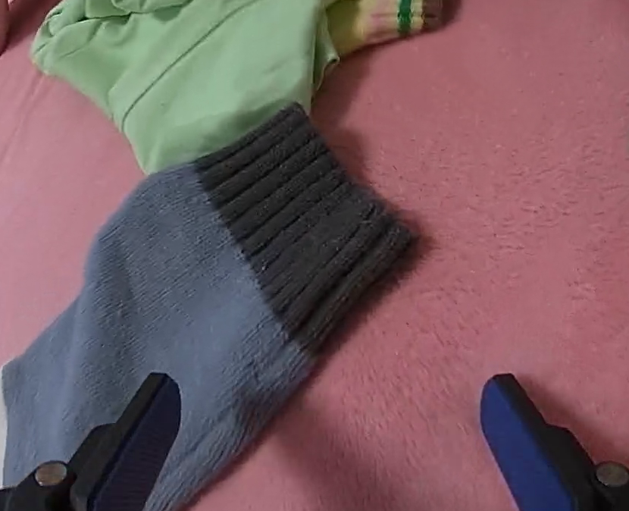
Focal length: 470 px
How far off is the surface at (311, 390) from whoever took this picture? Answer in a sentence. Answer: In this image, the depth of the surface at (311, 390) is roughly 5.5 inches.
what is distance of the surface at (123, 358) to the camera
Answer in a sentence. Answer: Relative to the camera, the surface at (123, 358) sits at a depth of 6.6 inches.
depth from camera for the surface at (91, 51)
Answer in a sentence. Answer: Looking through the camera, the surface at (91, 51) is about 10.8 inches away.
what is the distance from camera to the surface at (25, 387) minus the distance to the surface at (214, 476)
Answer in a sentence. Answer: The surface at (25, 387) is more remote from the camera than the surface at (214, 476) by 2.3 inches.
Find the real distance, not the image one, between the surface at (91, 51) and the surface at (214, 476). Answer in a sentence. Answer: The straight-line distance between the surface at (91, 51) and the surface at (214, 476) is 11.2 inches.
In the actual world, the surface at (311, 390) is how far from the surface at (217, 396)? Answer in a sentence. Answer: The actual distance between the surface at (311, 390) and the surface at (217, 396) is close to 1.3 inches.
